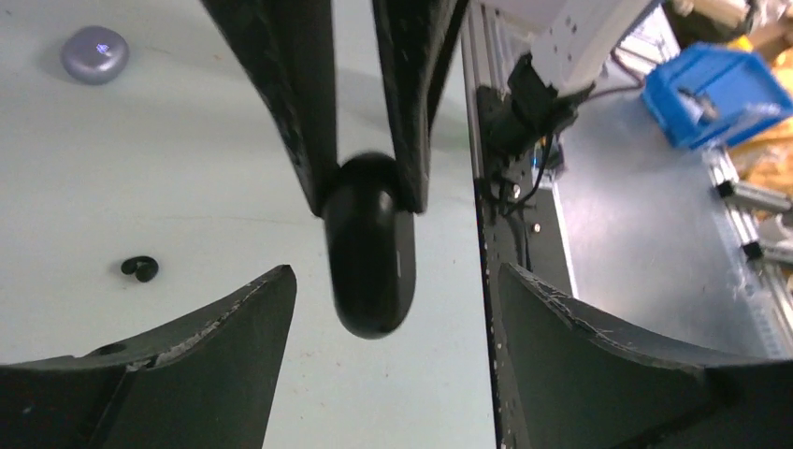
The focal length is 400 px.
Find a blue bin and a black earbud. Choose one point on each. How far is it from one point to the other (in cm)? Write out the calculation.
Blue bin: pixel (719, 74), depth ≈ 79.2 cm
Black earbud: pixel (141, 266), depth ≈ 33.4 cm
Gap in the image plane ≈ 91.5 cm
Depth gap = 79.2 - 33.4 = 45.8 cm
Total distance = √(gap in the image plane² + depth gap²) = √(91.5² + 45.8²) = 102.3 cm
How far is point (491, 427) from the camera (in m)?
0.39
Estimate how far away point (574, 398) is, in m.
0.08
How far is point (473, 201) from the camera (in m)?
0.51
